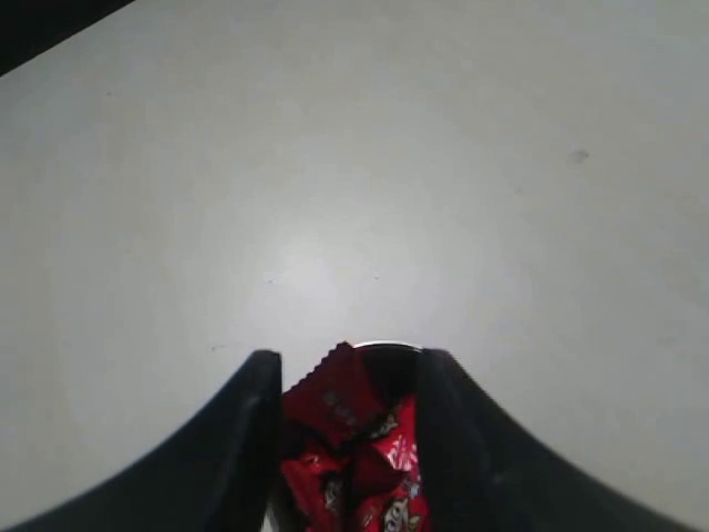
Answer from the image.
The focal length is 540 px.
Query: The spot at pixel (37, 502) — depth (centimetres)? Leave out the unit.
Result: 25.7
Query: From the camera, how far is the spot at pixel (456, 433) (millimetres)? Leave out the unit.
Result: 85
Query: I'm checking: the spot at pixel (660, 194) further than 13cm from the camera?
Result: yes
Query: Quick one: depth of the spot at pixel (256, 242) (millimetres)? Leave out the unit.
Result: 307
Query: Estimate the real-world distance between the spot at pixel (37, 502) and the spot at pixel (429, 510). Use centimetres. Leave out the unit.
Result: 23.3
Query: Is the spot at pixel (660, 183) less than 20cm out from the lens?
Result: no
